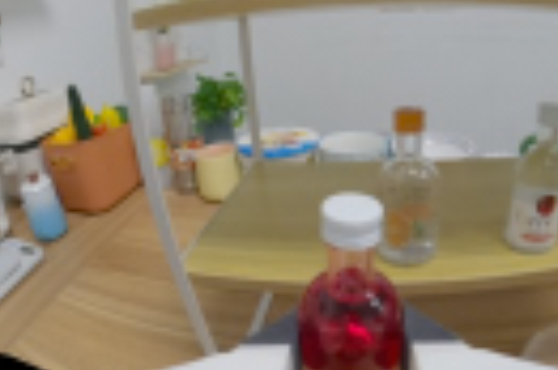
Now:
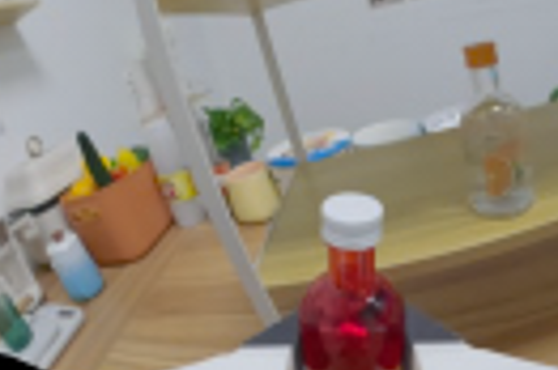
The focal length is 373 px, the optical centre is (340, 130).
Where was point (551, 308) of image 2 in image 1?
hidden
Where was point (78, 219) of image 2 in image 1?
[55, 164]
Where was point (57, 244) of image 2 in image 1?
[31, 185]
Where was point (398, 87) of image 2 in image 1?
[390, 93]
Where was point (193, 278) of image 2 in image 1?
[147, 241]
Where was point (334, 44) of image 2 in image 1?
[337, 39]
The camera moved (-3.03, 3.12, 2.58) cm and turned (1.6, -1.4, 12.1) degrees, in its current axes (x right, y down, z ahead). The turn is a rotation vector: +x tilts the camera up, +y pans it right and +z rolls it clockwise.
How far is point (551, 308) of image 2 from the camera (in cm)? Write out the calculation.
In image 1: hidden, so can't triangulate
Estimated depth ≈ 27.9 cm
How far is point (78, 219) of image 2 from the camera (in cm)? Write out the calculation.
In image 1: (55, 164)
Lens distortion: too large to triangulate
Estimated depth ≈ 53.9 cm
